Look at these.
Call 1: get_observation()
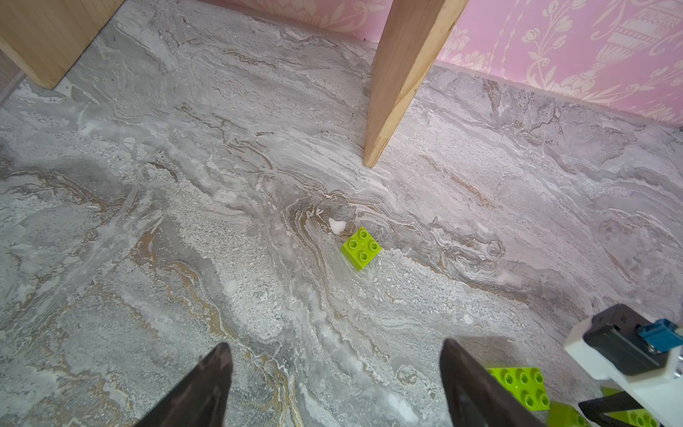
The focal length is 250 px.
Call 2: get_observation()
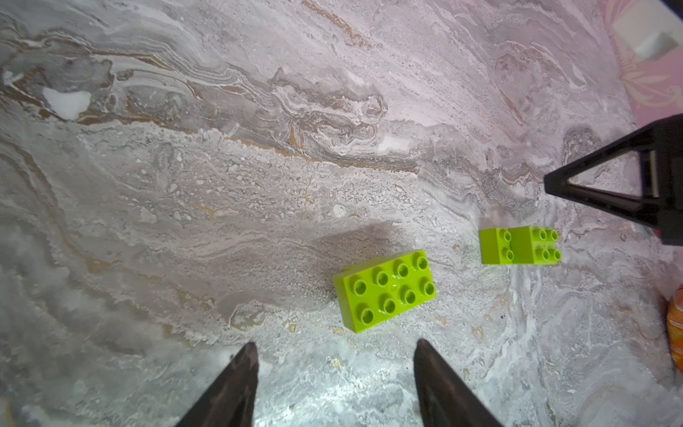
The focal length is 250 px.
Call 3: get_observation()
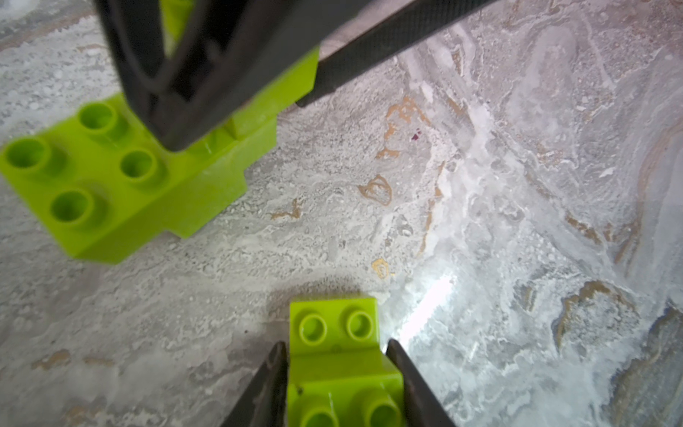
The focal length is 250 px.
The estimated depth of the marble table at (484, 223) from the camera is 13 cm.
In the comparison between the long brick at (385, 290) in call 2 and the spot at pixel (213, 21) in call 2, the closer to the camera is the long brick at (385, 290) in call 2.
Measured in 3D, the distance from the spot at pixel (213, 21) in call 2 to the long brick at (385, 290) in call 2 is 22 cm.
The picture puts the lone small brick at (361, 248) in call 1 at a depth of 27 cm.
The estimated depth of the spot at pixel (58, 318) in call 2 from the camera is 13 cm.
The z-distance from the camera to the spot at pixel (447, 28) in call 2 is 29 cm.
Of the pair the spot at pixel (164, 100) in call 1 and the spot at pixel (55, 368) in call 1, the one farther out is the spot at pixel (164, 100) in call 1.
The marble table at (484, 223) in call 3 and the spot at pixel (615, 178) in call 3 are 9 cm apart.
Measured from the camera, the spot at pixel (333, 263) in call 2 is 19 cm away.
